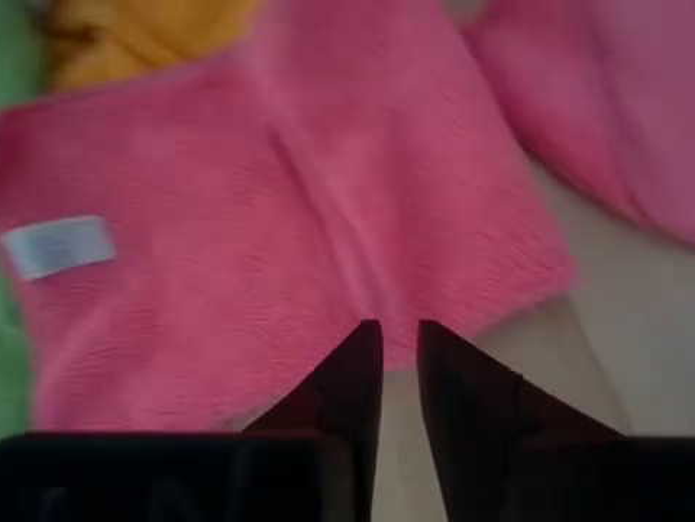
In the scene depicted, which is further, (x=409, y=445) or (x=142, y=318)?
(x=142, y=318)

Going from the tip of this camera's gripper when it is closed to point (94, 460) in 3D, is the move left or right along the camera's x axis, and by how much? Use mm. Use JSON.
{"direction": "left", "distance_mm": 33}

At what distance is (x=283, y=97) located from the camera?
17.5cm

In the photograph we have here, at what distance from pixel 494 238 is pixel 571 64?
0.08m

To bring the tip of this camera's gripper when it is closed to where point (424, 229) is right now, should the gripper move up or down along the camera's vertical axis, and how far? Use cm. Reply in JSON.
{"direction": "up", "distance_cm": 3.1}

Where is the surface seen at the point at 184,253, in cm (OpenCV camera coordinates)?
(-6.5, -0.3, 19.0)

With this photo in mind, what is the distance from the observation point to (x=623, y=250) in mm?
157

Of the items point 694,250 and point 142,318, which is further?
point 142,318

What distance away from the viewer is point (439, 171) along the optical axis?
0.534ft

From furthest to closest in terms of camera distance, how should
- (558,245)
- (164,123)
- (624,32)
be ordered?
1. (164,123)
2. (624,32)
3. (558,245)

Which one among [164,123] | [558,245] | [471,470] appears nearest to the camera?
[471,470]

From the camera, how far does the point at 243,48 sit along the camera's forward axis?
0.20m

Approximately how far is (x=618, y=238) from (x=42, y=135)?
22.5 cm

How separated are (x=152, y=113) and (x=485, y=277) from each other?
0.499 ft

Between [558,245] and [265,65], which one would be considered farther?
[265,65]

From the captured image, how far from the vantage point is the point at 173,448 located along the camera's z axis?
0.113ft

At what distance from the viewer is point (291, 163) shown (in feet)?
0.61

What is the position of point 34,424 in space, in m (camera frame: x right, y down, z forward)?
(-0.129, 0.067, 0.195)

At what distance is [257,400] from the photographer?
0.18 m

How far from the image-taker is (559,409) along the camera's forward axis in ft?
0.21

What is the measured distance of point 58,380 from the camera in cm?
18.2

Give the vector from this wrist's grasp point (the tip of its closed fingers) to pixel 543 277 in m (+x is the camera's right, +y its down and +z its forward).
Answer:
(0.048, -0.015, 0.037)

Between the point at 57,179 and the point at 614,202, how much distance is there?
0.21 metres

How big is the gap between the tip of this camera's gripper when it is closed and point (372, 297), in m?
0.06

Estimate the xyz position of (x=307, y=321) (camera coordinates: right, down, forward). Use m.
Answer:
(-0.015, 0.023, 0.179)

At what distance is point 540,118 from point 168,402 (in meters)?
0.18

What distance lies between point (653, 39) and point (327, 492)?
19.6 centimetres
